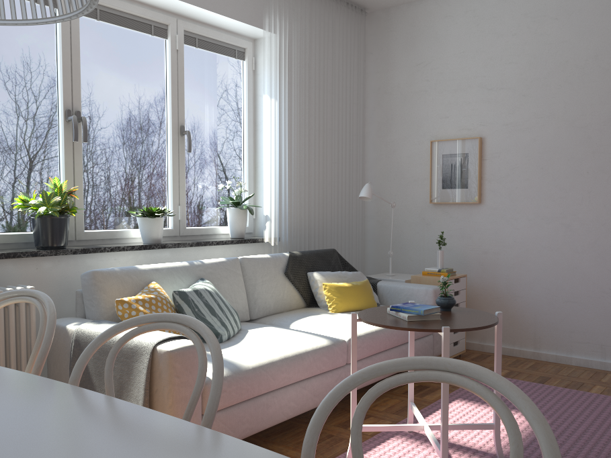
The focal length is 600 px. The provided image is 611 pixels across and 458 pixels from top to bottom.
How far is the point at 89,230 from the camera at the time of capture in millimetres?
3596

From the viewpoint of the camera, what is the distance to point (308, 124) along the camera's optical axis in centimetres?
465

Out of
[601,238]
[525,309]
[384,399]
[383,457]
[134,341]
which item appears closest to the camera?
[134,341]

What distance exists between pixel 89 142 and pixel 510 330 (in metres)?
3.35

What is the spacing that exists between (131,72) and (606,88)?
3229mm

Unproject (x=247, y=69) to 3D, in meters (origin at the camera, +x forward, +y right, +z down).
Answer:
(4.56, -0.44, -1.21)

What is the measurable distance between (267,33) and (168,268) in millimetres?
1952

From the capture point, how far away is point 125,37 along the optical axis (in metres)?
3.77

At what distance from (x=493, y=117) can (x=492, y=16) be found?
781 mm

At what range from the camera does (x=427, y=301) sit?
4145 millimetres

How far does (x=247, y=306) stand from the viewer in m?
3.72

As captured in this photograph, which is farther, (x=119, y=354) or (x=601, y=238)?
(x=601, y=238)

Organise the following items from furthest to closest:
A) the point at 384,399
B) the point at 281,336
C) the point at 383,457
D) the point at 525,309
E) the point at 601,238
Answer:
1. the point at 525,309
2. the point at 601,238
3. the point at 384,399
4. the point at 281,336
5. the point at 383,457

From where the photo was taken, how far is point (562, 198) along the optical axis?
4.37m

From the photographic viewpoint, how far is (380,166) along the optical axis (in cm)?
534

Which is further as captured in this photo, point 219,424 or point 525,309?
point 525,309

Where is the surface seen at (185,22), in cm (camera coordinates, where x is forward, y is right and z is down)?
(408, -81, -139)

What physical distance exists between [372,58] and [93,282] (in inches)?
134

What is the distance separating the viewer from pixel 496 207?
4.68 meters

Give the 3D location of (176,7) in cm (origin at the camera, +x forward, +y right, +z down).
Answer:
(389, -83, -143)

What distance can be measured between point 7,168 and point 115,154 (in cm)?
67

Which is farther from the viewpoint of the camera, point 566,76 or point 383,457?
point 566,76

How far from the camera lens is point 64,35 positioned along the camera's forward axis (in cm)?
342
